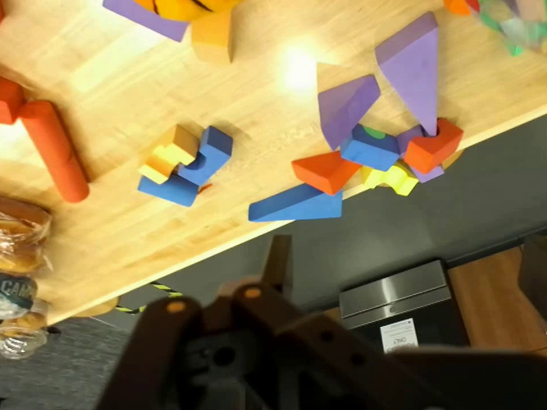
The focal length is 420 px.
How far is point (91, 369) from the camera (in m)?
3.511
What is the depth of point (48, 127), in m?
0.503
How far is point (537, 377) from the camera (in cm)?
8.7
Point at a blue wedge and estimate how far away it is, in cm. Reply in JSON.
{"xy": [296, 204], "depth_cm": 64.0}
